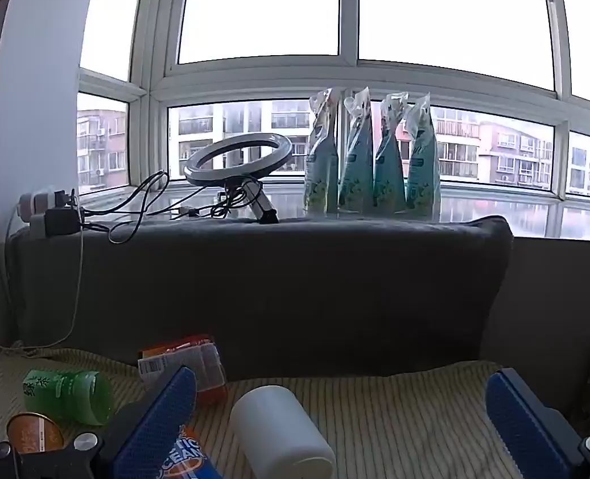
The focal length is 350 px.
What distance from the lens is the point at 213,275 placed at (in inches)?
18.18

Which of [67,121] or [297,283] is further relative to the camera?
[67,121]

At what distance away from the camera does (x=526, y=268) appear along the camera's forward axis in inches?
17.27

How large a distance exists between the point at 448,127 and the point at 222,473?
4.158 ft

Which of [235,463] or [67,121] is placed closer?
[235,463]

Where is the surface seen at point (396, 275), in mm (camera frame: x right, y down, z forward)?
(134, 47, 451)

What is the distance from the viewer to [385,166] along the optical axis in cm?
60.8

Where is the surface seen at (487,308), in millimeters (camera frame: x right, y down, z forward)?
(283, 98, 453)

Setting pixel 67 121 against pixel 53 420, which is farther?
pixel 67 121

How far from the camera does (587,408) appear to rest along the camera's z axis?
1.487 ft

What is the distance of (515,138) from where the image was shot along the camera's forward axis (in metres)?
1.15

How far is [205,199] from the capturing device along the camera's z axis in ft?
2.48

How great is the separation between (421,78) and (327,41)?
356 mm

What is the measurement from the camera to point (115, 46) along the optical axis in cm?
96.0

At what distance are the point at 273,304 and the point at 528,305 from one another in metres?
0.39

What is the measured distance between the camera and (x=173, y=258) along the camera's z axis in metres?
0.46

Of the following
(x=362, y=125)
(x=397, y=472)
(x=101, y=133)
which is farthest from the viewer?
(x=101, y=133)

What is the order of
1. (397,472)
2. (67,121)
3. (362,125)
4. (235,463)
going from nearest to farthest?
(397,472)
(235,463)
(362,125)
(67,121)

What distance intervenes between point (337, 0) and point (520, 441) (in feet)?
4.48

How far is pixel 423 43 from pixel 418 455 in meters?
1.30

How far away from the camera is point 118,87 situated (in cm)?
94.5

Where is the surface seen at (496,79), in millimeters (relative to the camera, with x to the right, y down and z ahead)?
(743, -639, 1082)

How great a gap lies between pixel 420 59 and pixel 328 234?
3.348ft
